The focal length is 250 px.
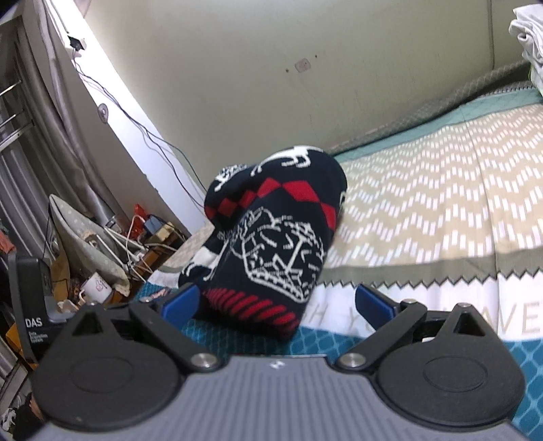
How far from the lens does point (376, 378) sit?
50mm

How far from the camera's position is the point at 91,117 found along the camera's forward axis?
0.729 metres

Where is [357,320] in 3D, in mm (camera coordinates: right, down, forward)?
(55, 65, 167)

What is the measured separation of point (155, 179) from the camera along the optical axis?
801 mm

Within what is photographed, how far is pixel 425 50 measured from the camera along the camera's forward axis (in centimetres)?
33.0

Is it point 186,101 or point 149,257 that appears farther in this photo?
point 149,257

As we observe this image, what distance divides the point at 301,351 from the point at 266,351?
0.034 m

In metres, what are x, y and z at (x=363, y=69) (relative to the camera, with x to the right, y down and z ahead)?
(0.168, -0.317, 0.419)

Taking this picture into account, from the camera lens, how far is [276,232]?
214mm

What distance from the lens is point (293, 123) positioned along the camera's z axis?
0.580 meters

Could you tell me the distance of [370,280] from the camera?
0.190m

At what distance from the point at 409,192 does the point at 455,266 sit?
4.96 inches

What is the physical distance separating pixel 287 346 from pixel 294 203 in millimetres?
122

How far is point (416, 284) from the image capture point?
0.514ft

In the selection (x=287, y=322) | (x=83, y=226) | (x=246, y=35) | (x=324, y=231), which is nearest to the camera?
(x=287, y=322)

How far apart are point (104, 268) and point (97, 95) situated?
0.632 m

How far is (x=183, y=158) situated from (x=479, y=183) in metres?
0.870

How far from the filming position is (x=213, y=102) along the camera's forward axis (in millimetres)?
635

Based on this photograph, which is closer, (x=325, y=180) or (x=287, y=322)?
(x=287, y=322)

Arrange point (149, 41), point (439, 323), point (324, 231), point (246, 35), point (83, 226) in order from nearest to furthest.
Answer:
point (439, 323) < point (324, 231) < point (246, 35) < point (149, 41) < point (83, 226)

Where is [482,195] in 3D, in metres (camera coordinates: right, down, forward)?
(0.176, -0.029, 0.170)

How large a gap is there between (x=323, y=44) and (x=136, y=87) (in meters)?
0.700

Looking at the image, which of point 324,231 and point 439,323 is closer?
point 439,323
